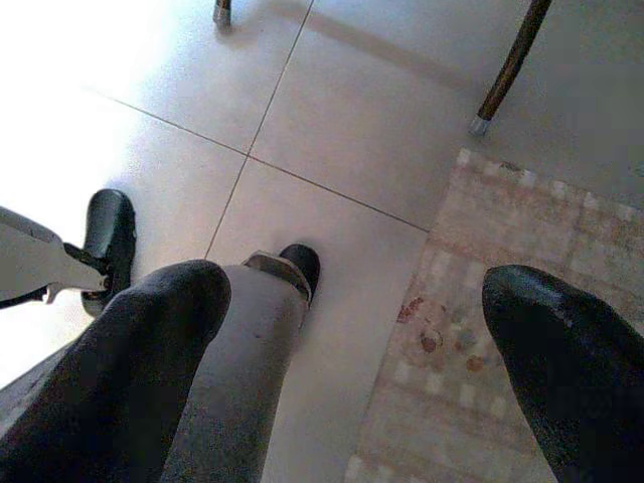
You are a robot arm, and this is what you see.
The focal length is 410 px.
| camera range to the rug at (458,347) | 59.9 cm |
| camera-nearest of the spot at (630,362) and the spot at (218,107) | The spot at (630,362) |
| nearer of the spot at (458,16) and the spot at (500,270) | The spot at (500,270) |
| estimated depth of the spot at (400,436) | 60.2 cm |
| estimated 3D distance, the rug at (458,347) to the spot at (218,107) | 50.4 cm |
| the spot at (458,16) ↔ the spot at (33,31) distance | 62.6 cm |
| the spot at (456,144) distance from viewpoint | 59.0 cm |
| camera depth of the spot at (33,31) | 59.1 cm |
